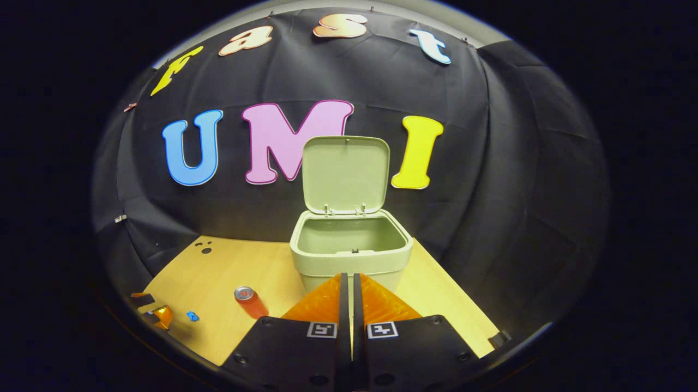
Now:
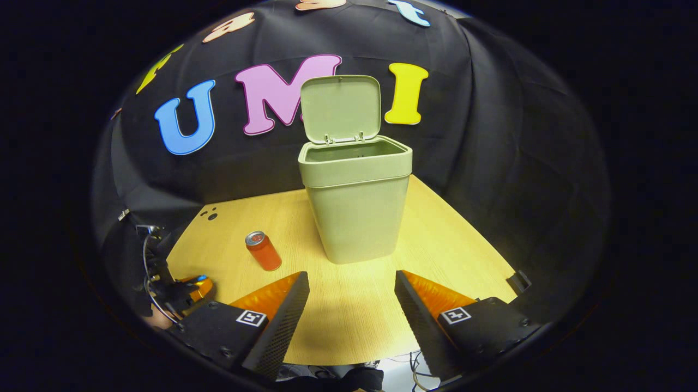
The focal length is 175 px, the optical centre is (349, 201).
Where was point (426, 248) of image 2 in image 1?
hidden
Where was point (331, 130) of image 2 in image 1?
[331, 200]
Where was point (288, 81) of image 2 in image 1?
[295, 129]
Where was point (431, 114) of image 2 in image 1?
[441, 175]
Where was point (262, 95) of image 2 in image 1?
[266, 141]
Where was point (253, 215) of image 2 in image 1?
[247, 260]
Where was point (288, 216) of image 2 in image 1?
[281, 270]
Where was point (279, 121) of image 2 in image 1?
[282, 174]
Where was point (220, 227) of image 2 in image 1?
[212, 263]
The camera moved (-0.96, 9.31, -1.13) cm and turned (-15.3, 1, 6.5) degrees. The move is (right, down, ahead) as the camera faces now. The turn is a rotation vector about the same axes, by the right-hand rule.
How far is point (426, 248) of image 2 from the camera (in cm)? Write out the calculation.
In image 1: hidden, so can't triangulate
Depth by eye ≈ 42.3 cm
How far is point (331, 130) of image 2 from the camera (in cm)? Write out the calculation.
In image 1: (331, 200)
Lens distortion: too large to triangulate
Depth by eye ≈ 39.8 cm
